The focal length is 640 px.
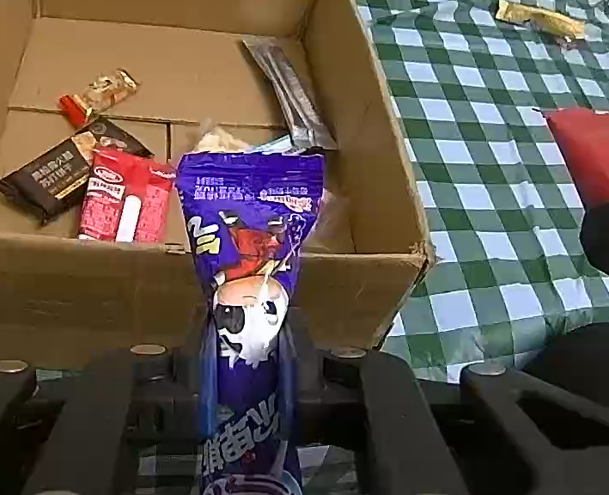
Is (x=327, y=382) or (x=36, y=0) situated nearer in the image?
(x=327, y=382)

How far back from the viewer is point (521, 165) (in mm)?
609

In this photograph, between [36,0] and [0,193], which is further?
[36,0]

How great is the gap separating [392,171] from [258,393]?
291 millimetres

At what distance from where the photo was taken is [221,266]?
14.8 cm

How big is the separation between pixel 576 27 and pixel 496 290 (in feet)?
1.430

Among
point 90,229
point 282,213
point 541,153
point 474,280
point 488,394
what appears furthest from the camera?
point 541,153

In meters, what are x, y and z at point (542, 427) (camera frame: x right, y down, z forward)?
(0.035, 0.027, 0.087)

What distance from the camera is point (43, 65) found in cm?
50.8

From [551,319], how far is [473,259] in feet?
0.273

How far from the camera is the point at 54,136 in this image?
0.470 m

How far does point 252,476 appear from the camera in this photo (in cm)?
12.7

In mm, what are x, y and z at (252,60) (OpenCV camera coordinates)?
(-47, -174, 578)

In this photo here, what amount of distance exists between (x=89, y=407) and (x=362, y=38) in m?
0.433

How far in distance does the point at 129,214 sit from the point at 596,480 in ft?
1.293

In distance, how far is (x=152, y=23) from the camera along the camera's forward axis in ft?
1.884

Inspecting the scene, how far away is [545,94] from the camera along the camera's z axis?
27.31 inches

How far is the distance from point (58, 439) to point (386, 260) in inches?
11.15

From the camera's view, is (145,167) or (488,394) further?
(145,167)

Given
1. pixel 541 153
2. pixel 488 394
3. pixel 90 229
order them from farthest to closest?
pixel 541 153, pixel 90 229, pixel 488 394

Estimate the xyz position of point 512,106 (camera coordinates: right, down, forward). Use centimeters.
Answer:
(23.1, -15.0, 66.7)

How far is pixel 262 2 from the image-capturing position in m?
0.571

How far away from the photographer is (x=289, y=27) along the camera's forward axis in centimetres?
59.9
